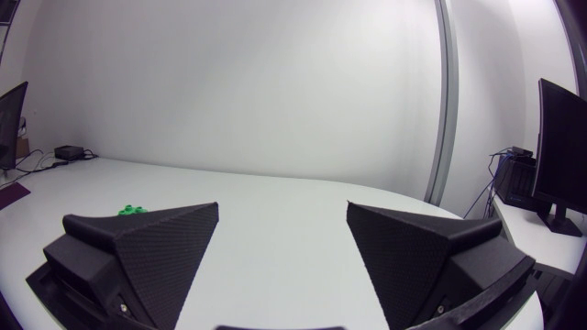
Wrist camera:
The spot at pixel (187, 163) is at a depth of 31.3 inches.
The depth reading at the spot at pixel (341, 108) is 29.6 inches.
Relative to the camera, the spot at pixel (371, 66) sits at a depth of 28.1 inches.
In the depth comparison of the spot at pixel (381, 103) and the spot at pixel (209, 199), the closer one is the spot at pixel (209, 199).
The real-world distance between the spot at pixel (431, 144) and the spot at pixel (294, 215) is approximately 28.7 inches.
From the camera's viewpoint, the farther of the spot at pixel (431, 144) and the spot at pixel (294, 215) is the spot at pixel (431, 144).
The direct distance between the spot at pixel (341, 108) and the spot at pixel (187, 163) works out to 25.6 inches.
